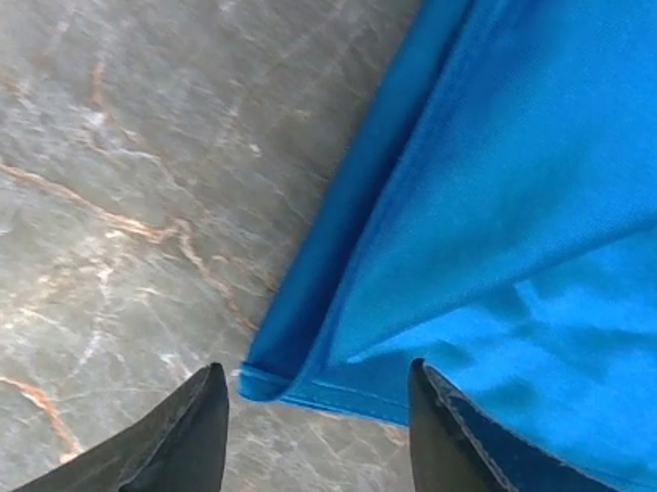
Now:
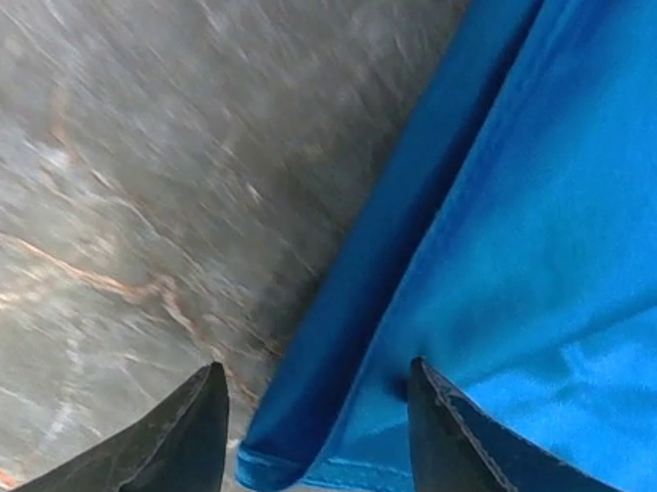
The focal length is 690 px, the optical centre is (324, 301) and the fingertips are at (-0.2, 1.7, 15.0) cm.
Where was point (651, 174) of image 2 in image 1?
[583, 133]
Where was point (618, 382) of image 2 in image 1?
[570, 322]
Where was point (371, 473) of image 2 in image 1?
[355, 398]
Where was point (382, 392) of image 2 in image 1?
[361, 325]
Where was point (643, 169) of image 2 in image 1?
[576, 130]
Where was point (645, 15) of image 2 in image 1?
[573, 1]
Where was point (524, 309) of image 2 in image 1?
[480, 249]
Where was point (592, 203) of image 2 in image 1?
[535, 157]
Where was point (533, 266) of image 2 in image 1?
[487, 211]
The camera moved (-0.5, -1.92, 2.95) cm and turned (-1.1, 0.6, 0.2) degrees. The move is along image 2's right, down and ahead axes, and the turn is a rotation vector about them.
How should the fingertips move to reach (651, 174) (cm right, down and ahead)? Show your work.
Match in image 1: (583, 133)
Lens distortion: small
Without the rotation = (583, 133) rotated by (1.1, -0.6, -0.2) degrees = (575, 119)
Parallax in x = 575 − 651 = -76 px
Pixels from centre = 575 − 324 = 251 px
Depth = (focal length × move right − pixels from centre × move ahead) ÷ parallax = (690 × (-0.5) − 251 × 2.95) ÷ (-76) = (-345 − 740.45) ÷ (-76) = -1085.45 ÷ (-76) = 14.3 cm
Right of the camera = (x − centre x) × depth ÷ focal length = (651 − 324) × 14.3 ÷ 690 = 6.8 cm
Down from the camera = (y − centre y) × depth ÷ focal length = (174 − 301) × 14.3 ÷ 690 = -2.6 cm
Offset = (right, down, depth) − fingertips = (6.8, -2.6, 14.3) − (-0.2, 1.7, 15.0) = (7.0, -4.3, -0.7) cm
Between the fingers? no
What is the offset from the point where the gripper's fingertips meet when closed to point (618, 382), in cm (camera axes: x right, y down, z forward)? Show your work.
Match in image 1: (570, 322)
Lens distortion: small
Without the rotation = (570, 322) rotated by (1.1, -0.6, -0.2) degrees = (562, 308)
Parallax in y = 308 − 382 = -74 px
Pixels from centre = 308 − 301 = 7 px
Depth = (focal length × move down − pixels from centre × move ahead) ÷ parallax = (690 × (-1.92) − 7 × 2.95) ÷ (-74) = (-1324.8 − 20.65) ÷ (-74) = -1345.45 ÷ (-74) = 18.2 cm
Right of the camera = (x − centre x) × depth ÷ focal length = (618 − 324) × 18.2 ÷ 690 = 7.8 cm
Down from the camera = (y − centre y) × depth ÷ focal length = (382 − 301) × 18.2 ÷ 690 = 2.1 cm
Offset = (right, down, depth) − fingertips = (7.8, 2.1, 18.2) − (-0.2, 1.7, 15.0) = (8.0, 0.4, 3.2) cm
Between the fingers? no
